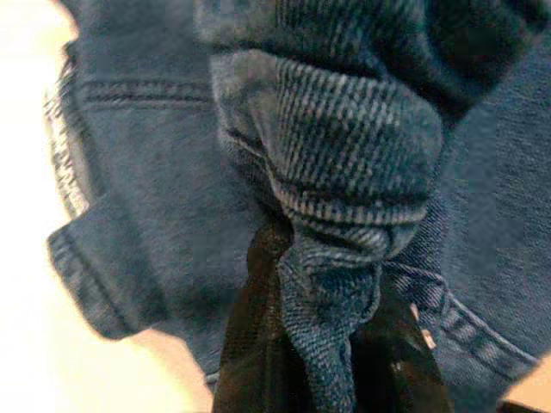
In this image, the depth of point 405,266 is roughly 3.9 inches.
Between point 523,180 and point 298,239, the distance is 3.2 inches.
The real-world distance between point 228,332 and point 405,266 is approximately 2.3 inches.
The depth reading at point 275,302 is 2.4 inches.
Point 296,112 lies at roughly 2.2 inches from the camera.
